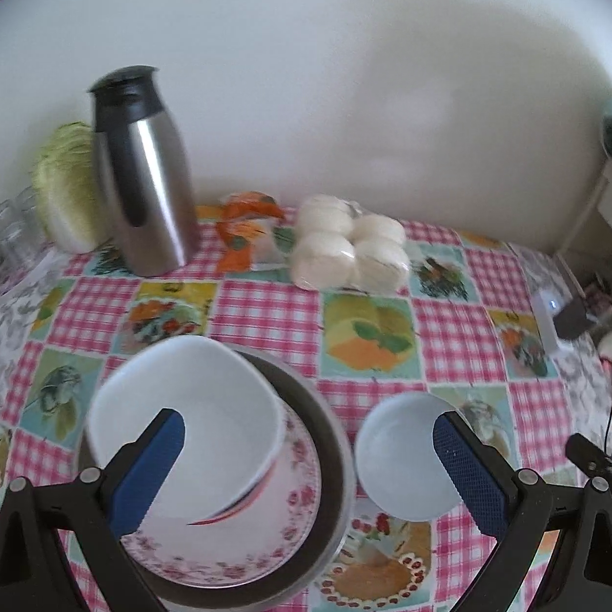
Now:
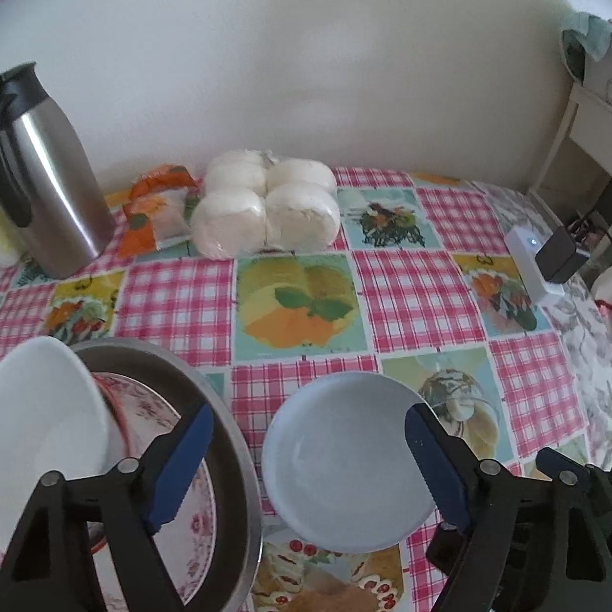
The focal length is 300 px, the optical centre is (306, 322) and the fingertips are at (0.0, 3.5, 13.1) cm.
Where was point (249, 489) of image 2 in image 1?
[348, 474]
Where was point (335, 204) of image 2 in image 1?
[407, 259]
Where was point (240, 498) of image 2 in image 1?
[336, 481]
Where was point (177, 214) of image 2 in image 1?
[272, 243]
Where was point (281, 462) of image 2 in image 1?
[364, 455]
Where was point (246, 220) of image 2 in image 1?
[341, 263]
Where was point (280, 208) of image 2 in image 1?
[368, 258]
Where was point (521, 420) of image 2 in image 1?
[527, 447]
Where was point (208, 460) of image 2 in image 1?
[317, 449]
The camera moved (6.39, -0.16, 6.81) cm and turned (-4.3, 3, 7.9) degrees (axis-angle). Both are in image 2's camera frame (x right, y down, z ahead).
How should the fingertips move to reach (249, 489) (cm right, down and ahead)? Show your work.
Match in image 1: (348, 474)
Lens distortion: too large to triangulate
Depth by eye ~ 14.2 cm
Right of the camera ~ -3.1 cm
Down from the camera ~ 9.1 cm
Offset = (right, down, depth) - fingertips = (-3.1, 9.1, 14.2) - (0.0, 3.5, 13.1) = (-3.1, 5.6, 1.1) cm
Between the fingers? no
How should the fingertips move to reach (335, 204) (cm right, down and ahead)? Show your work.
Match in image 1: (407, 259)
Lens distortion: too large to triangulate
Depth by eye ~ 26.7 cm
Right of the camera ~ 2.8 cm
Down from the camera ~ -11.1 cm
Offset = (right, down, depth) - fingertips = (2.8, -11.1, 26.7) - (0.0, 3.5, 13.1) = (2.8, -14.6, 13.6) cm
Between the fingers? no
